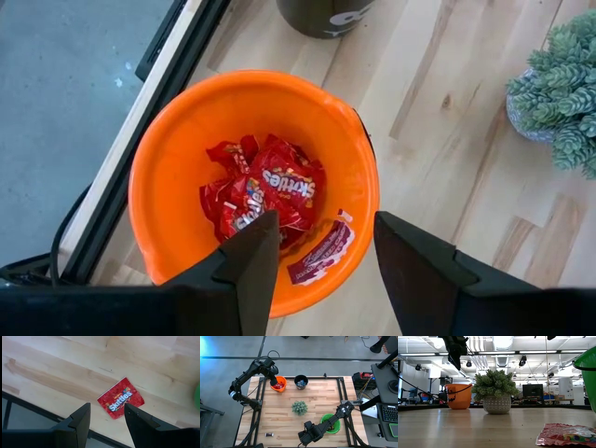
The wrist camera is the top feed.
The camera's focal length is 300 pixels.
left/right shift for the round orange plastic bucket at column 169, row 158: 4.2 in left
